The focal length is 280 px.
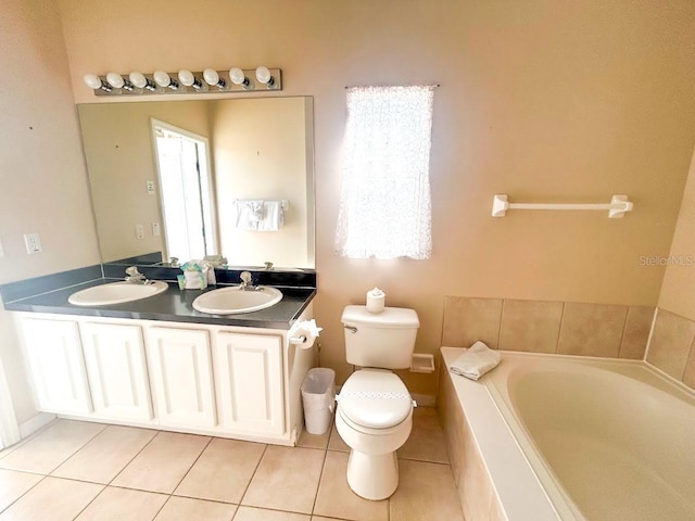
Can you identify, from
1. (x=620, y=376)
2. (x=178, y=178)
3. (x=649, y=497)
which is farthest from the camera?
(x=178, y=178)

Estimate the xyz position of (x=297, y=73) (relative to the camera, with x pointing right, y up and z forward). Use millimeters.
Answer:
(-286, 1062, 1582)

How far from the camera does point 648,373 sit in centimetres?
153

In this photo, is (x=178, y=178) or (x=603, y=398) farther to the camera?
(x=178, y=178)

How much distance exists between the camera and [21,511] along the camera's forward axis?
3.95 feet

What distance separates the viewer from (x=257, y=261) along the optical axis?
1.83m

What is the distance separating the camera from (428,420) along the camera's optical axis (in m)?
1.77

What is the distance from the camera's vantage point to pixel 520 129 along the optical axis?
1496 mm

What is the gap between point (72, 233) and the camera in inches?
69.7

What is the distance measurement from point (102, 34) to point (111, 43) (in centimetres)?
7

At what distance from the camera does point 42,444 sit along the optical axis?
5.08 ft

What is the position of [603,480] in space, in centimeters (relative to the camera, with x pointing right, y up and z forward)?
(119, -102, 129)

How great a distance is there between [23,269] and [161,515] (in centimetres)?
148

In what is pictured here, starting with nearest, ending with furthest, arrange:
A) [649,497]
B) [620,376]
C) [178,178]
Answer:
[649,497] < [620,376] < [178,178]

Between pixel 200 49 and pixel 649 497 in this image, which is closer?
pixel 649 497

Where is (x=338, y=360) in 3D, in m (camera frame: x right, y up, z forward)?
(-0.06, -0.68, 1.88)

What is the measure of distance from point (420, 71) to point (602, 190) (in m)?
1.17

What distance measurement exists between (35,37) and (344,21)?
5.63ft

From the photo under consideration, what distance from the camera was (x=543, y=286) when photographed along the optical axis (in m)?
1.63

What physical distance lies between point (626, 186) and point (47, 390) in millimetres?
3387

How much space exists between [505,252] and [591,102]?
2.81ft

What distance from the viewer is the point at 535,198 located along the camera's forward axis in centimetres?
155
